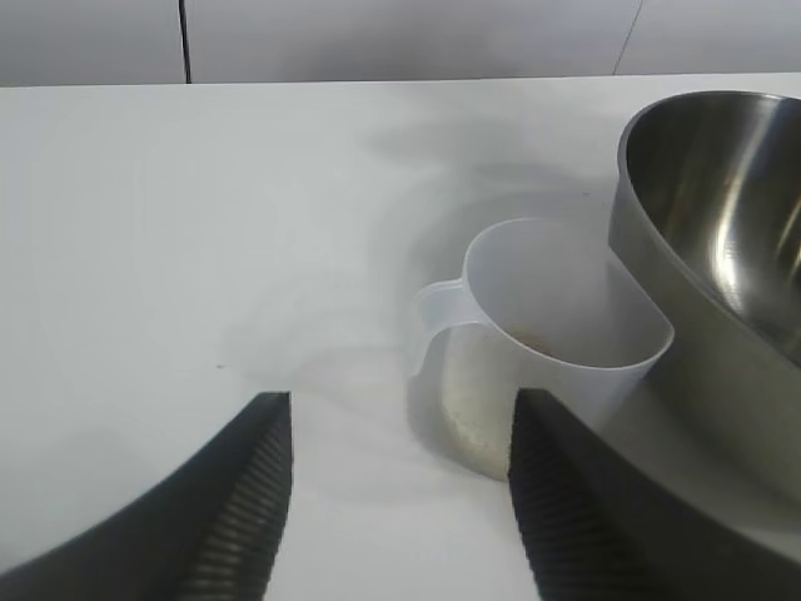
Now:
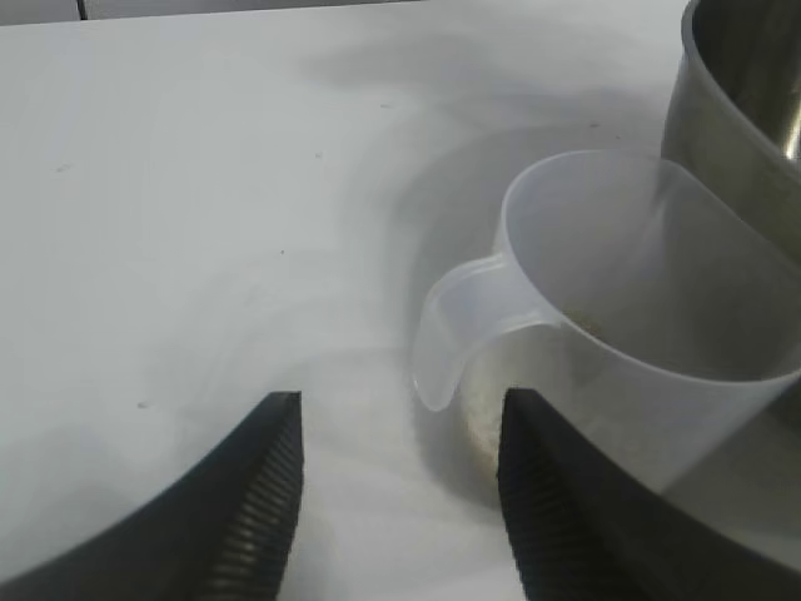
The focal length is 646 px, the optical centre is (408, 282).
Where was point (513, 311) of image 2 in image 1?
[460, 313]
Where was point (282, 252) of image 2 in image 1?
[324, 271]
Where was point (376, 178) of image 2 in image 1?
[401, 223]
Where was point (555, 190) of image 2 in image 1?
[510, 243]
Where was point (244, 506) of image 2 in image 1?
on the gripper
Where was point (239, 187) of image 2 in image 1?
[298, 221]
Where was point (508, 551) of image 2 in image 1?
[459, 489]
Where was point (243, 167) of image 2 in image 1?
[302, 206]
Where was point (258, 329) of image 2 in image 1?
[302, 324]
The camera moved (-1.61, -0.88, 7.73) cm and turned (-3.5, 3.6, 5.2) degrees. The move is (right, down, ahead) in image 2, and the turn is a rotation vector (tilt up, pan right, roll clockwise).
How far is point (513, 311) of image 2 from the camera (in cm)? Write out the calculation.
In image 1: (460, 313)
Lens distortion: small
Corrected for the turn = (460, 313) rotated by (3.5, -3.6, -5.2) degrees = (420, 271)
Shift in x = 420 - 513 = -93 px
Pixels from centre = 420 - 408 = 12 px
Depth = (focal length · move right - pixels from centre · move ahead) / shift = (646 · (-1.61) - 12 · 7.73) / (-93) = (-1040.06 - 92.76) / (-93) = -1132.82 / (-93) = 12.2 cm
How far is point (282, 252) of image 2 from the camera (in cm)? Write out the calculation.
In image 1: (324, 271)
Lens distortion: small
Corrected for the turn = (324, 271) rotated by (3.5, -3.6, -5.2) degrees = (280, 241)
Shift in y = 241 - 252 = -11 px
Pixels from centre = 241 - 282 = -41 px
Depth = (focal length · move down - pixels from centre · move ahead) / shift = (646 · (-0.88) - (-41) · 7.73) / (-11) = (-568.48 - (-316.93)) / (-11) = -251.55 / (-11) = 22.9 cm
